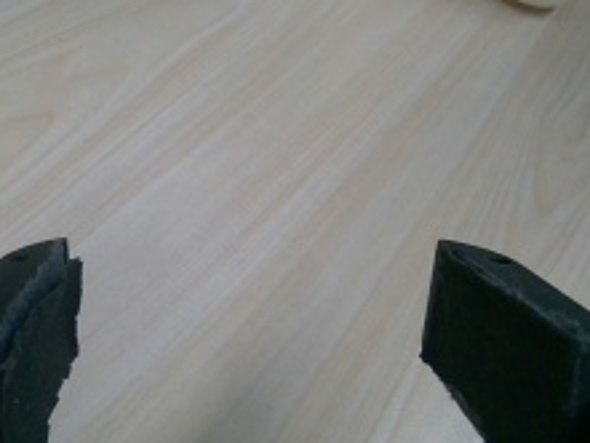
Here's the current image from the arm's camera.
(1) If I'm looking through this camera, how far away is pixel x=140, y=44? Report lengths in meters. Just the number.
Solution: 0.25
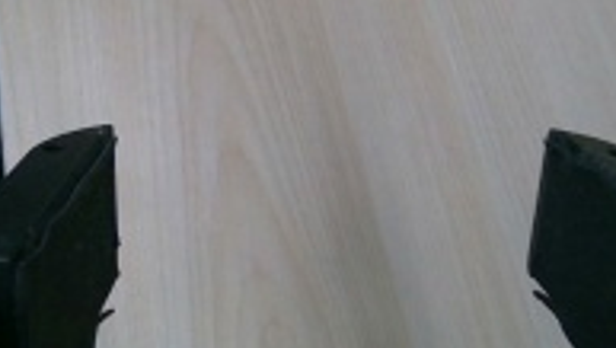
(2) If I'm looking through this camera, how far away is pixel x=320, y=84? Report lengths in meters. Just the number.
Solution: 0.21
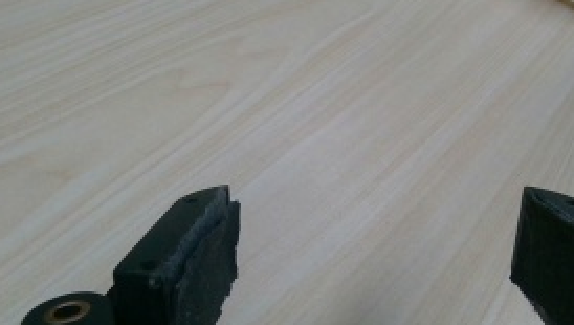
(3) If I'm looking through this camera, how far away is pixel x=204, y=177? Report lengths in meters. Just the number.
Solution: 0.19
